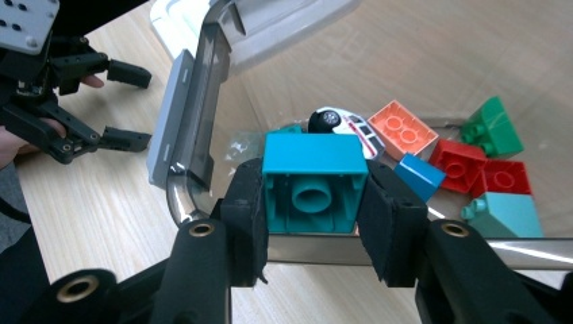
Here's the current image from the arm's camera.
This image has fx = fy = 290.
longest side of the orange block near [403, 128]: 49mm
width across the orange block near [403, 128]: 34mm
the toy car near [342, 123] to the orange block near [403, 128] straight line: 56mm
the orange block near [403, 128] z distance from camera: 243mm
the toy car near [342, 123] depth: 227mm
